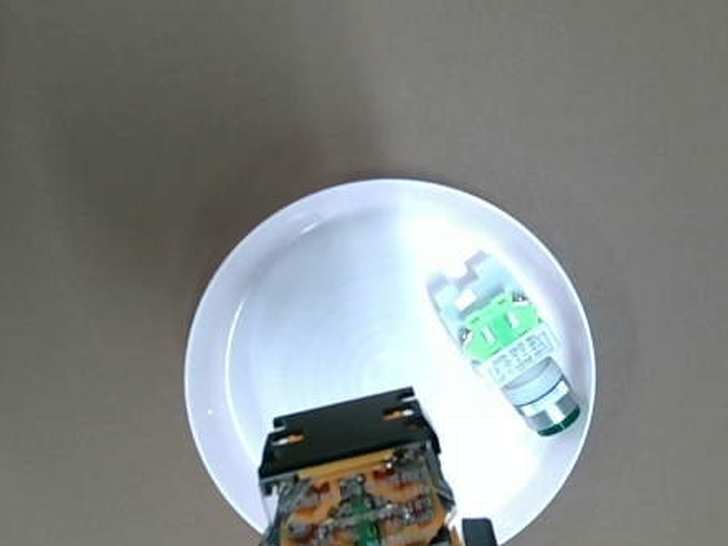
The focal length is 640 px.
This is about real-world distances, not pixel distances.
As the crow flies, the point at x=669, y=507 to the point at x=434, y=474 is 9.3 inches.
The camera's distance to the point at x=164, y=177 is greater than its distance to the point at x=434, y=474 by 6.5 inches.
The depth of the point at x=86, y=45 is 11.3 inches.
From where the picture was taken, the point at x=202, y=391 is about 11.4 inches away.
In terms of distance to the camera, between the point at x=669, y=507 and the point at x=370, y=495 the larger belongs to the point at x=669, y=507.
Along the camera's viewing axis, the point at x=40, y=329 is 11.9 inches out.
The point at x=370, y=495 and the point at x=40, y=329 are 9.0 inches apart.
